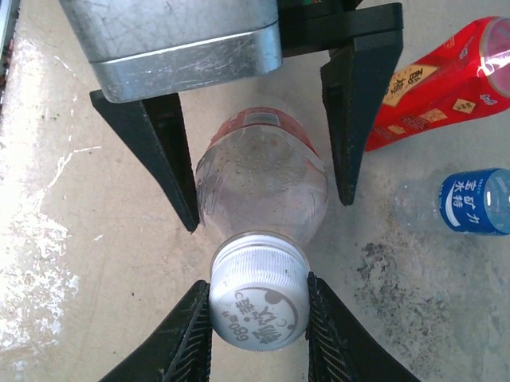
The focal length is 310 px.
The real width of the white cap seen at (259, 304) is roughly 2.7 cm.
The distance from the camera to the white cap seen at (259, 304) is 8.5 cm.
